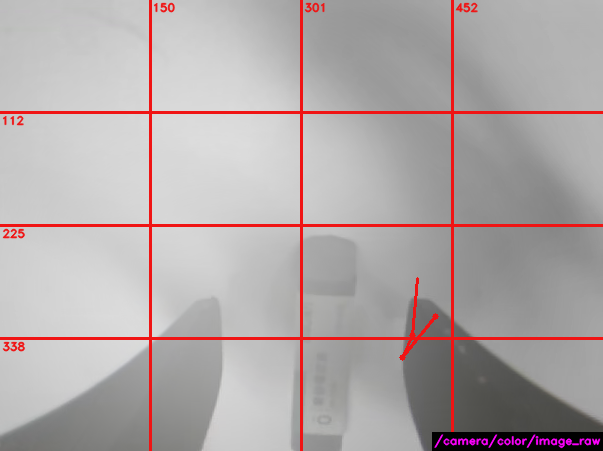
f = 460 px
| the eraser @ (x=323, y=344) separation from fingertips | 1.0 centimeters. |
